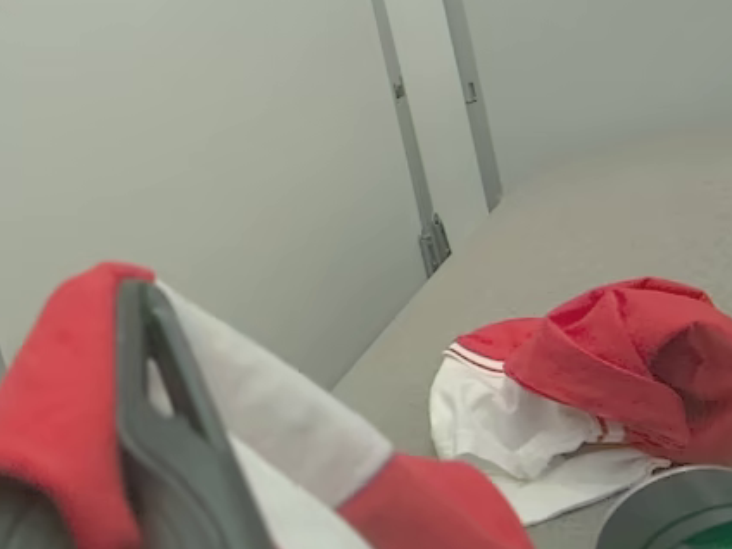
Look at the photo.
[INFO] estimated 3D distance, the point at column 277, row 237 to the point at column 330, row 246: 0.156 meters
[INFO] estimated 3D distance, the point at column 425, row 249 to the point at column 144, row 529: 1.628 meters
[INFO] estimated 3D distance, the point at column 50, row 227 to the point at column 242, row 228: 0.359 meters
